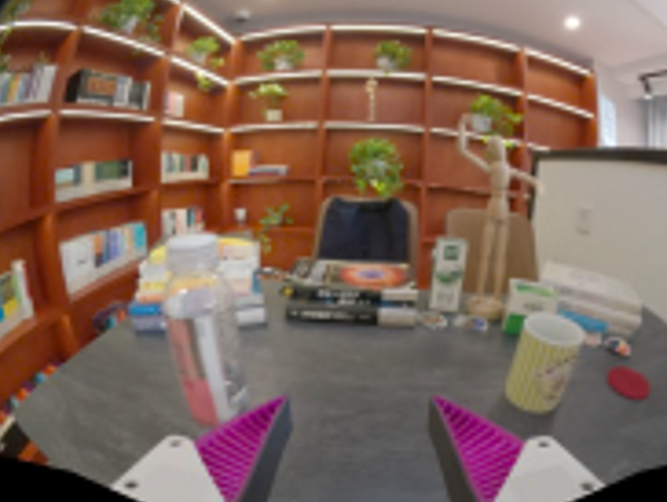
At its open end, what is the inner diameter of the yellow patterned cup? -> 7.2 centimetres
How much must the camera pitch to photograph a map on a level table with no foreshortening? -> 76 degrees
